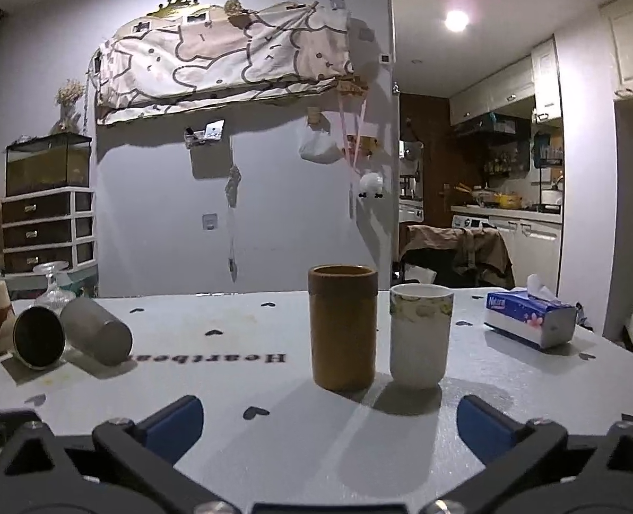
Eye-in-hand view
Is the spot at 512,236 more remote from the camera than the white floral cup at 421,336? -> yes
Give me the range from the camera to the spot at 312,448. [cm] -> It's about 27.8 cm away.
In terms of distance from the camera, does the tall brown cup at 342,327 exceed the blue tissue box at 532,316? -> no
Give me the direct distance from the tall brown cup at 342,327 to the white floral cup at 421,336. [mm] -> 75 mm
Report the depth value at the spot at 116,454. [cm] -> 6.7 cm or so.
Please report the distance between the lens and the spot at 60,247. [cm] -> About 111.8 cm.
